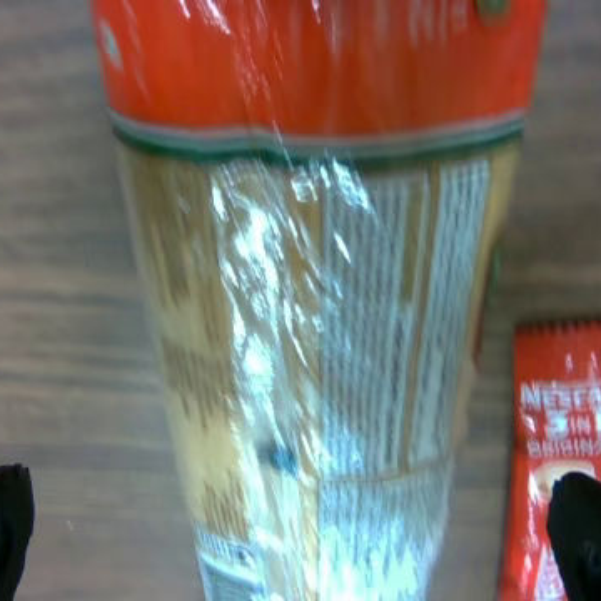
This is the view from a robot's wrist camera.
| the slim red packet distance (gripper tips) | 97 millimetres. |
| end effector aim correction toward the long pasta pack | Right by 4 millimetres / up by 62 millimetres. |
| TCP approach offset of the long pasta pack | 18 millimetres. |
